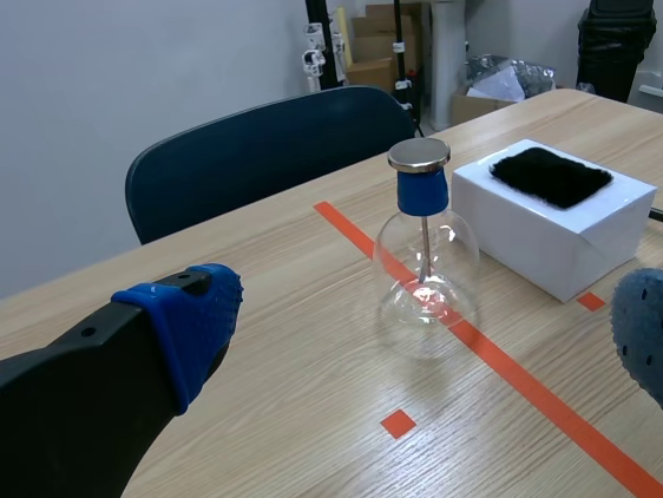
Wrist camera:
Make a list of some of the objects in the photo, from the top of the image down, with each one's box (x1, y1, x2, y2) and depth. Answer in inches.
black trash bin: [577, 7, 657, 103], 83.5 in
cardboard box: [352, 35, 419, 72], 94.6 in
clear plastic bag: [466, 54, 556, 101], 88.1 in
cardboard box: [347, 58, 396, 93], 92.6 in
dark blue chair: [126, 86, 414, 244], 24.7 in
cardboard box: [451, 87, 516, 125], 91.0 in
clear glass flask: [373, 138, 479, 328], 14.6 in
white box: [452, 139, 656, 302], 15.8 in

